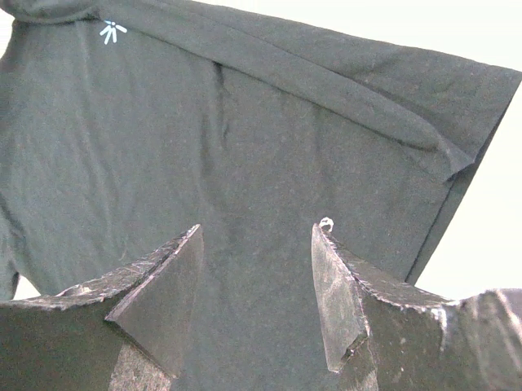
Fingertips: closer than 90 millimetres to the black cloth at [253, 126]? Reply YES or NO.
NO.
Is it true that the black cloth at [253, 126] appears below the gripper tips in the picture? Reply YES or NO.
NO.
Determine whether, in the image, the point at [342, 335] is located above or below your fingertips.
Below.
